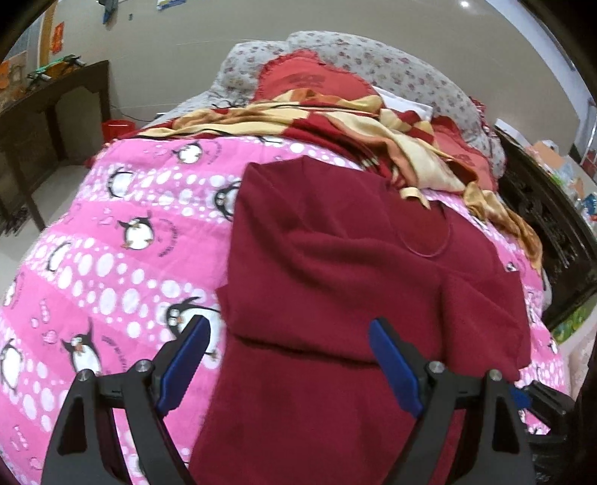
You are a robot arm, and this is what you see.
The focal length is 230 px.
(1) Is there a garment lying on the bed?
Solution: Yes, there is.
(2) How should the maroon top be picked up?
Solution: Pinch the fabric gently at an edge and lift slowly so it doesn't bunch up or drag the bedding.
(3) How far into the scene is the crumpled red-and-cream blanket seen at (354, 122), counting from the camera (centimetres)? Number only.
Solution: 35.6
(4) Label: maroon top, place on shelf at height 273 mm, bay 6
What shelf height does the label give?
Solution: 273 mm
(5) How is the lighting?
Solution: The room is lit well enough to see the bed clearly, with a small bright reflection on the wall.
(6) Give the depth of the pink penguin quilt seen at (110, 262) relative to the camera. (in centimetres) Number only.
Solution: 16.4
(7) What is the distance between the camera and the spot at (304, 447) (centimetres)? Number only.
Solution: 11.8
(8) in the picture how much farther away the red bucket seen at (117, 128) is than the spot at (146, 163)
(in centimetres) Number only.
Solution: 70.6
